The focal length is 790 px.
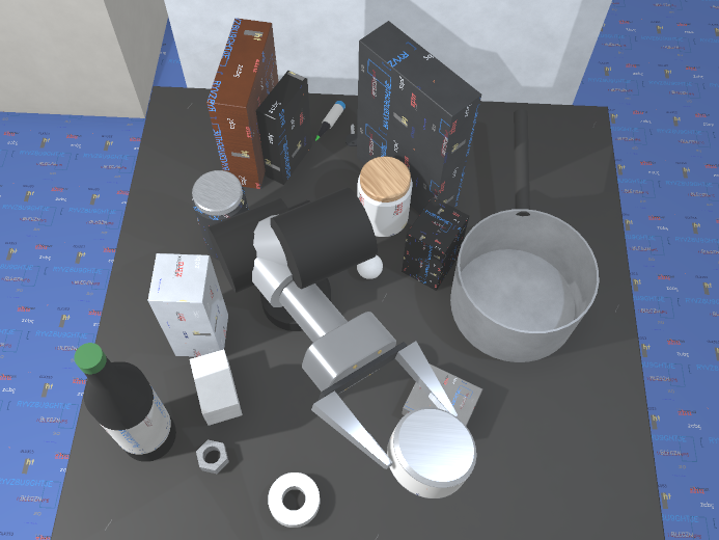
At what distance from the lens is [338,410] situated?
2.589 feet

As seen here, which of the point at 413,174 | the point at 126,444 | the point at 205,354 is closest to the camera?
the point at 126,444

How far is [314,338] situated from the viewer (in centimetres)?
84.0

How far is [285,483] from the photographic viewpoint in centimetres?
107.4

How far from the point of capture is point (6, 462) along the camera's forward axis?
2.018 metres

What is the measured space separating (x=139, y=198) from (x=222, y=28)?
0.450 metres

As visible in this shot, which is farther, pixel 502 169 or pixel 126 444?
pixel 502 169

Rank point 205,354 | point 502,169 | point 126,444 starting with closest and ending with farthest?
point 126,444, point 205,354, point 502,169

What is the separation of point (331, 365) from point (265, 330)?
41.7 centimetres

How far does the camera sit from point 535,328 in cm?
120.2

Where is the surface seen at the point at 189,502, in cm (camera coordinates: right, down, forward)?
(-23.1, 31.5, 107.9)

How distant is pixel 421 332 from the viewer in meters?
1.200

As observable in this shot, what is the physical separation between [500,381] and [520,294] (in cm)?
14.7

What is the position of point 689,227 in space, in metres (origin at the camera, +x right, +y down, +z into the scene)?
(0.989, -0.126, 2.373)

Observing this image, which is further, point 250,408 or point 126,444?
point 250,408

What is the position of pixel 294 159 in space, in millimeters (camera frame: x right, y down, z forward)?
(-109, -184, 1311)

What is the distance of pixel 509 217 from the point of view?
1183mm

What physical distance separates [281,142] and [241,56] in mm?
143

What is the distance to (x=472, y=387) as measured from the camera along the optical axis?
3.703 ft

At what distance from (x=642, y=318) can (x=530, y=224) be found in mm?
1182

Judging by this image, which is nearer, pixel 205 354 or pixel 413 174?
pixel 205 354

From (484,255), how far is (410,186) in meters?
0.169

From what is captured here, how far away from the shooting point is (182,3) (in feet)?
4.938
